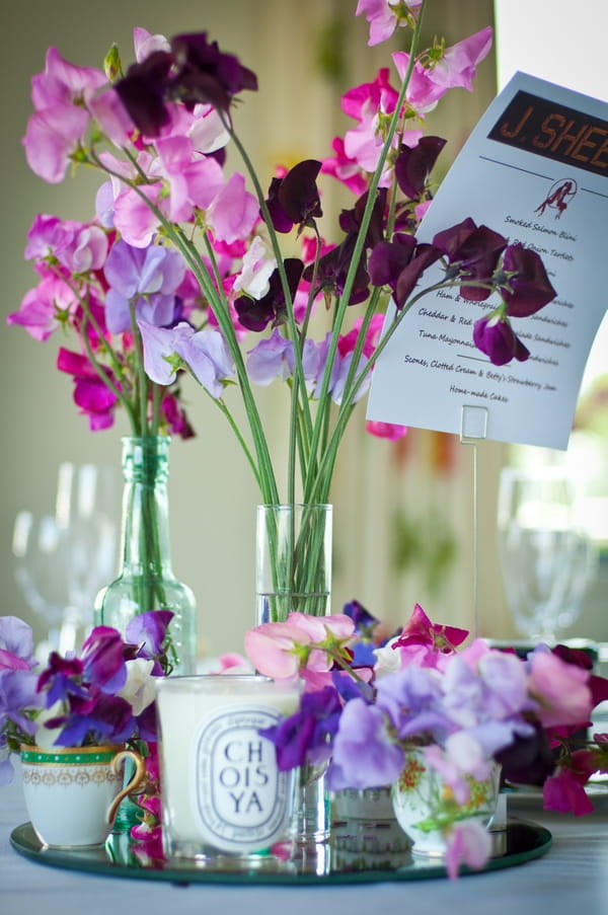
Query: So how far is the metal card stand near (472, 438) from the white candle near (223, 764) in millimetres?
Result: 348 mm
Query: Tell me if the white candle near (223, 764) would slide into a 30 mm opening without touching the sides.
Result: no
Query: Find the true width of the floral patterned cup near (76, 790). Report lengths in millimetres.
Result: 72 mm
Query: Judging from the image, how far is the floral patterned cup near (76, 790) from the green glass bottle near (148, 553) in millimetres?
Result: 338 mm
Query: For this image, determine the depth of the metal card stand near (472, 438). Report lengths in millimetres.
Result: 1225 mm
